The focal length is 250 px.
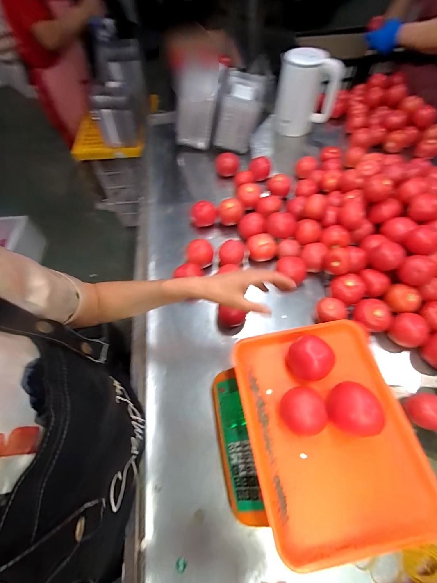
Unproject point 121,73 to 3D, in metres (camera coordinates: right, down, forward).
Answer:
(-0.472, -1.060, 1.238)

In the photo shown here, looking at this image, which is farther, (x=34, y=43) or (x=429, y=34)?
(x=34, y=43)

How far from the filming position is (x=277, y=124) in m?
0.975

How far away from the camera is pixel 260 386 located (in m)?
0.420

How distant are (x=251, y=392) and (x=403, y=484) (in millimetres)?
230

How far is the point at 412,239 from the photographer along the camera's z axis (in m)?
0.539

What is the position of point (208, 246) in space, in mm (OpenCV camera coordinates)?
(-26, -115, 653)

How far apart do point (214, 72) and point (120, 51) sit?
52.5cm

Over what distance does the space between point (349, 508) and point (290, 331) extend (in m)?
0.251

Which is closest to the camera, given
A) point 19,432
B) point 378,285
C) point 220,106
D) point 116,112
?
point 19,432

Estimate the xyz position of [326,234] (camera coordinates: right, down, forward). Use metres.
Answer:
(0.276, -0.146, 0.652)

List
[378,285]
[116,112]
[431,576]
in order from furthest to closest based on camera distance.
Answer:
[116,112], [378,285], [431,576]

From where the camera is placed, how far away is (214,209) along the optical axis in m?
0.721

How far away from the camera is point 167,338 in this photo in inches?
23.51

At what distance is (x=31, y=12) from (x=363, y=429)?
191.2 cm

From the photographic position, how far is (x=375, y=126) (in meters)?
0.892

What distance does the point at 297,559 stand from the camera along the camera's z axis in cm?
31.2

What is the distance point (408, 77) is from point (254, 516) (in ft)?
4.744

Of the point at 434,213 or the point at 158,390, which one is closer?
the point at 158,390

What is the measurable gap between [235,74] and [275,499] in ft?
3.666

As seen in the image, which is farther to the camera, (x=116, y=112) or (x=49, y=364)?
(x=116, y=112)

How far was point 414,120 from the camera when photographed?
34.20 inches

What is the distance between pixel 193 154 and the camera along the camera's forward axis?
951 millimetres
